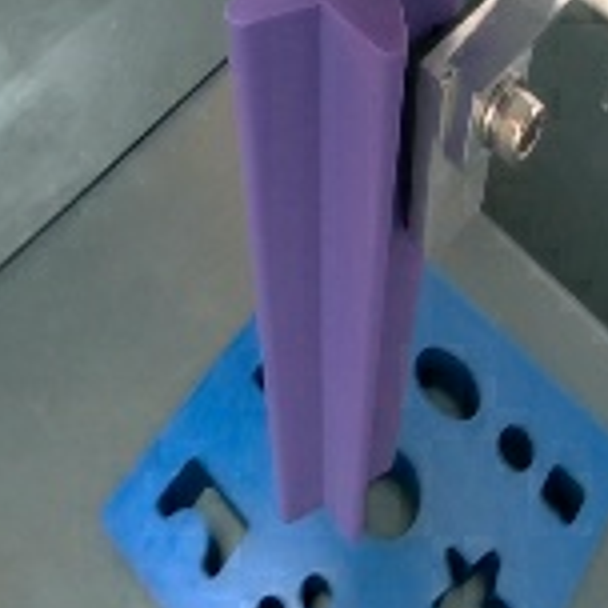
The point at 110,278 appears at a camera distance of 494 millimeters.
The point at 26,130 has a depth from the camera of 500 millimeters.
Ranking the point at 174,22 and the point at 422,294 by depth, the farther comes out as the point at 174,22.
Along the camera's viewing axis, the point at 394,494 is 408 millimeters out.
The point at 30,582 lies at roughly 416 millimeters from the camera.
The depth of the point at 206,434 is 389 millimeters.
